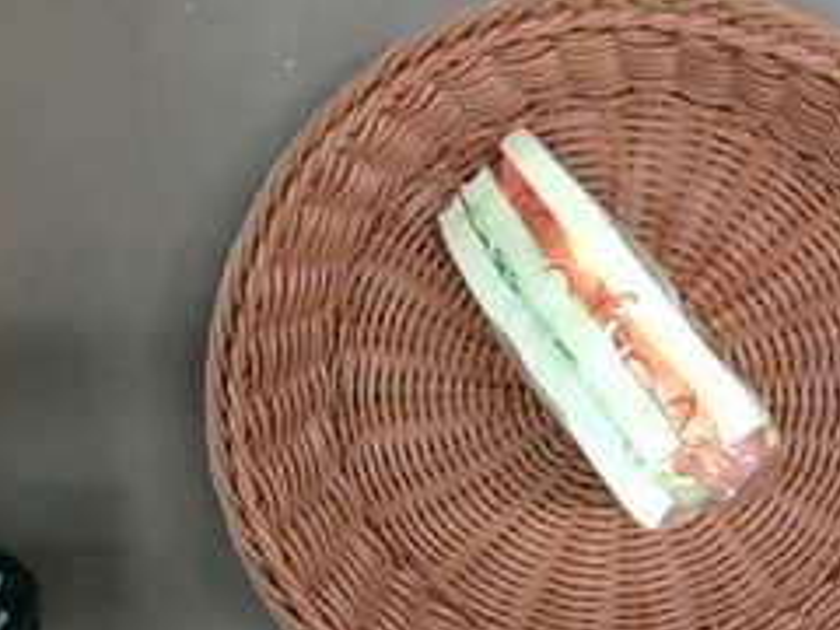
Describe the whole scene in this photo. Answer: A wrapped sandwich with layers of white bread and red and green fillings lies in a woven basket. The basket rests on a plain grey-brown surface and runs past the edges of the view. A small part of a dark object shows at the lower left corner.
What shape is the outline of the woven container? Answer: Round
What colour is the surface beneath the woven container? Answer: The surface is grey-brown.
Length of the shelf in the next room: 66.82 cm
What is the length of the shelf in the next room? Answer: 66.82 cm
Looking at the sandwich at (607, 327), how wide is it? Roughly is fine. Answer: ~5 centimetres.
